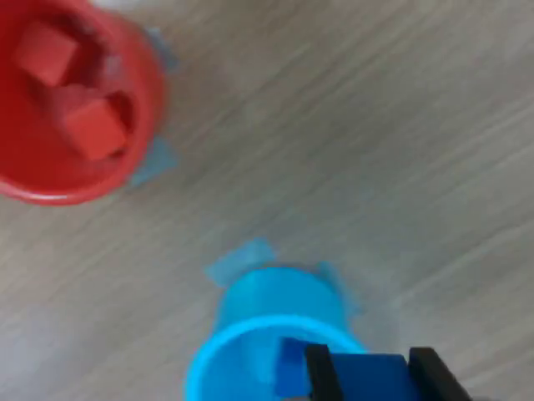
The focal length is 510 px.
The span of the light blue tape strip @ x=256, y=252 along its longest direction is 4.4 centimetres.
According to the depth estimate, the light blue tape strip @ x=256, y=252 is 31.7 centimetres from the camera.
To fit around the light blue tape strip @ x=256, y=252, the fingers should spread 1.5 centimetres.
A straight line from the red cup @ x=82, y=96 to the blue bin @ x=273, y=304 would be 15.5 centimetres long.
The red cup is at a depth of 28.5 centimetres.
